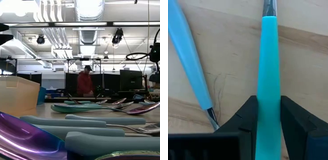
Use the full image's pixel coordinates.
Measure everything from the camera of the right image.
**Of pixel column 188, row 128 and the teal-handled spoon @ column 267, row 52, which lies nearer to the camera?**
teal-handled spoon @ column 267, row 52

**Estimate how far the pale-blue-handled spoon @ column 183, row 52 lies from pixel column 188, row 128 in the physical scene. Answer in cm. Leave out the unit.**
5.8

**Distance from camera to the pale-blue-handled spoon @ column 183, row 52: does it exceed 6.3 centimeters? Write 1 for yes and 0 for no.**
1

